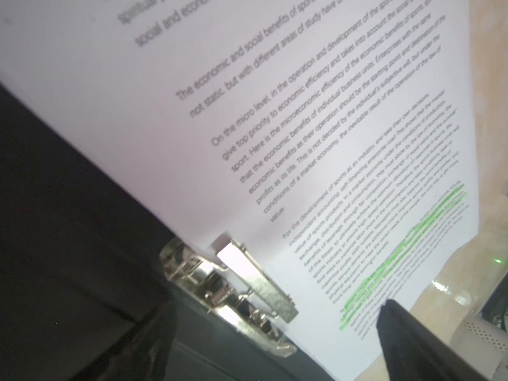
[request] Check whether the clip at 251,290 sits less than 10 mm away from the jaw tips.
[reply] no
